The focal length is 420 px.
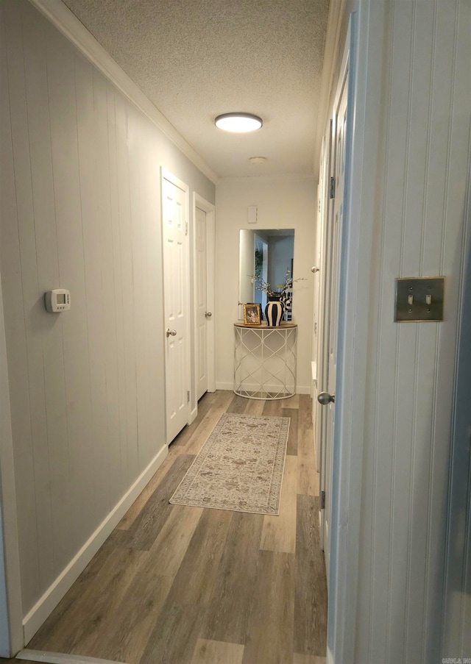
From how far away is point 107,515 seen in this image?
2189 millimetres

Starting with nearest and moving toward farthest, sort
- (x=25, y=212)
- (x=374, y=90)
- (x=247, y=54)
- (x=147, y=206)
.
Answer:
(x=374, y=90)
(x=25, y=212)
(x=247, y=54)
(x=147, y=206)

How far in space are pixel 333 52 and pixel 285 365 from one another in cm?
330

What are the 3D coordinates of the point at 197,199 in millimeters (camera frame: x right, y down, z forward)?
(-355, -1240, 3971)

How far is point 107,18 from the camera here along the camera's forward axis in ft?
5.77

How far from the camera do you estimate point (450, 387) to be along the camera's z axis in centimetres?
104

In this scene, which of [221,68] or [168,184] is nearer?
[221,68]

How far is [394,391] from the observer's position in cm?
107

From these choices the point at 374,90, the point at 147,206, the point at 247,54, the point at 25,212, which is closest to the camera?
the point at 374,90

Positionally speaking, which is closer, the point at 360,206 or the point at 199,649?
the point at 360,206

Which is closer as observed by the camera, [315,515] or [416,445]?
[416,445]

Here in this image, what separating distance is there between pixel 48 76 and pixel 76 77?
0.23 metres

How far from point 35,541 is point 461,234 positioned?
174 centimetres

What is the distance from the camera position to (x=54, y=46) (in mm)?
1665

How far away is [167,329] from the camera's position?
3.20 meters

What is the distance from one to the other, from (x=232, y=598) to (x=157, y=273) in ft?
6.48

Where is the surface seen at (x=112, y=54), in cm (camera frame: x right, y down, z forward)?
(-59, -134, 204)

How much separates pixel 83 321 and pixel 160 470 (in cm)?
144

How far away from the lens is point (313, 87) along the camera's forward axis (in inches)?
94.0

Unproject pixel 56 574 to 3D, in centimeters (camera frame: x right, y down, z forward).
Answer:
(-73, 99, 173)

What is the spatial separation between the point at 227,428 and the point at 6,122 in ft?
9.45

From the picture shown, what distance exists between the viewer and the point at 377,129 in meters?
1.01

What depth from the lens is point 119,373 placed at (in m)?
2.33
